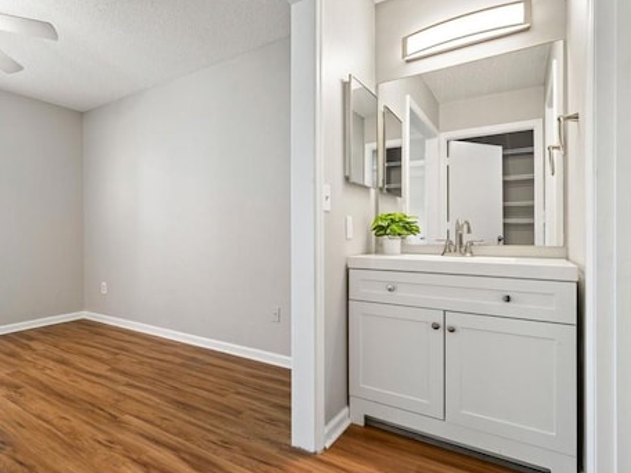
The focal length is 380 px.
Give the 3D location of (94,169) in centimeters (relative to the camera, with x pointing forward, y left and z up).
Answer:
(407, 254, 77)

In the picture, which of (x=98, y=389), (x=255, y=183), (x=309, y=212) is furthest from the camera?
(x=255, y=183)

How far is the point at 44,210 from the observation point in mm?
3775

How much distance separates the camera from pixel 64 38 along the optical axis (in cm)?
263

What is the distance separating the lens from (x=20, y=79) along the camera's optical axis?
3217 mm

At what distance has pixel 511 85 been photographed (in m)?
2.22

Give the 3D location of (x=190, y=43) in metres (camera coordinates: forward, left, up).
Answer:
(2.84, 0.98, 1.49)

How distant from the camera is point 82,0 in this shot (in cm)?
225

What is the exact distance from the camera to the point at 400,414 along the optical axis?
1903mm

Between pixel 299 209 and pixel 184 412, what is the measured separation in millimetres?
1324

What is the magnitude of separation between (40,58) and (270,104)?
1.96m

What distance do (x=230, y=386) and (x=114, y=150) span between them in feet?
9.55

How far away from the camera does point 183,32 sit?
268 centimetres

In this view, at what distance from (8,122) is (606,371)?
478 cm

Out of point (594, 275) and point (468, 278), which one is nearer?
point (594, 275)

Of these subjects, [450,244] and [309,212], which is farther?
[450,244]

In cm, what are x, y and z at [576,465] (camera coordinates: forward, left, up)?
(160, -98, -88)

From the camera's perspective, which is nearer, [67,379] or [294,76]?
[294,76]

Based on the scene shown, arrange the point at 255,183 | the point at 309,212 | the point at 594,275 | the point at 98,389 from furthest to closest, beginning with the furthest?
the point at 255,183 → the point at 98,389 → the point at 309,212 → the point at 594,275

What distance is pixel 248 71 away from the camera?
3.06m

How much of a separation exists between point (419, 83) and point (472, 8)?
0.45 m

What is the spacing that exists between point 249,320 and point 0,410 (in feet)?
5.57

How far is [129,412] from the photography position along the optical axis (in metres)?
2.00
